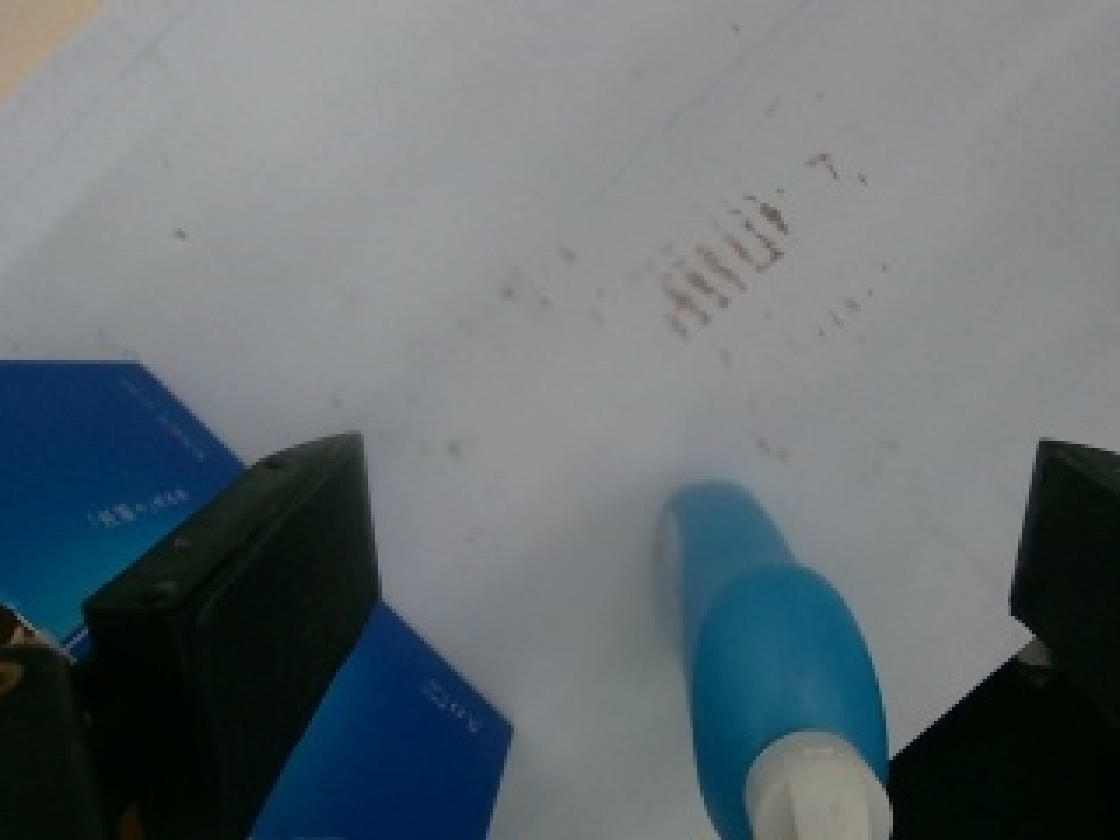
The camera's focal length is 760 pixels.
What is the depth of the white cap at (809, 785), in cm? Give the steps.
True span ≈ 3.1 cm
Edge pixels: (747, 785), (880, 785)
Span in the image = 880 − 747 = 133 px
Depth = focal length × true span ÷ span in the image = 760 × 3.1 ÷ 133 = 17.7 cm
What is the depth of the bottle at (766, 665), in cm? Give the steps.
True span ≈ 5.0 cm
Edge pixels: (686, 678), (866, 649)
Span in the image = √((866 − 686)² + (678 − 649)²) = 182 px
Depth = focal length × true span ÷ span in the image = 760 × 5.0 ÷ 182 = 20.9 cm
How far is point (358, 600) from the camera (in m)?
0.097
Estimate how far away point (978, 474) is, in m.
0.361
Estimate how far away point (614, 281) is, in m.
0.346
